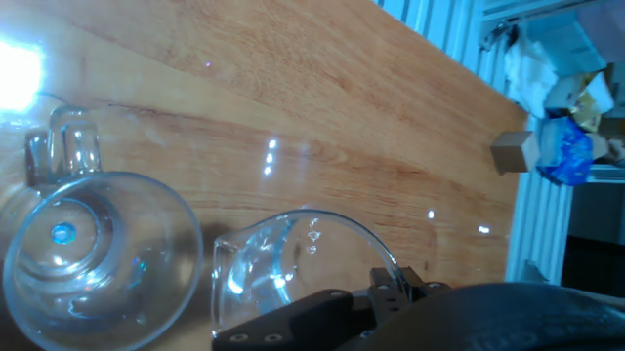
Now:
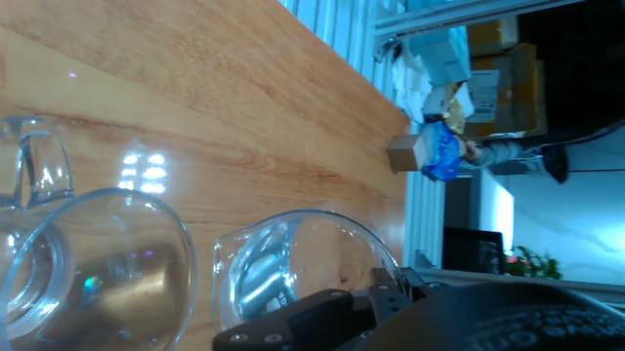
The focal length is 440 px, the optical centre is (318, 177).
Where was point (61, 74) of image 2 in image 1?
[133, 70]
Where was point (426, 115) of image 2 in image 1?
[548, 109]
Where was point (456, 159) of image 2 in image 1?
[586, 161]
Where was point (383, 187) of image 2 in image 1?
[482, 187]
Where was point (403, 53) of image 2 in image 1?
[520, 39]
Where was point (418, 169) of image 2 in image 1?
[530, 170]
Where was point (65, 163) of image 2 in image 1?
[96, 149]
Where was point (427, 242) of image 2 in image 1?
[542, 252]
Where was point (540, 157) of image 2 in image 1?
out of view
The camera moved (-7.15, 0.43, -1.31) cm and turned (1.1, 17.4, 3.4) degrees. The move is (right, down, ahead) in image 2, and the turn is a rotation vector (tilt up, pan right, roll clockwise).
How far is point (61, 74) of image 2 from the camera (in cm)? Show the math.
Match in image 1: (133, 70)
Lens distortion: small
Corrected for the turn = (133, 70) rotated by (-1.1, -17.4, -3.4) degrees = (-60, 76)
Shift in x = -60 - 61 = -121 px
Pixels from centre = -60 - 318 = -378 px
Depth = (focal length · move right - pixels from centre · move ahead) / shift = (440 · (-7.15) - (-378) · (-1.31)) / (-121) = (-3146 - 495.18) / (-121) = -3641.18 / (-121) = 30.1 cm
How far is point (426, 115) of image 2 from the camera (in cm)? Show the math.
Match in image 1: (548, 109)
Lens distortion: small
Corrected for the turn = (548, 109) rotated by (-1.1, -17.4, -3.4) degrees = (393, 116)
Shift in x = 393 - 426 = -33 px
Pixels from centre = 393 - 318 = 75 px
Depth = (focal length · move right - pixels from centre · move ahead) / shift = (440 · (-7.15) - 75 · (-1.31)) / (-33) = (-3146 - (-98.25)) / (-33) = -3047.75 / (-33) = 92.4 cm
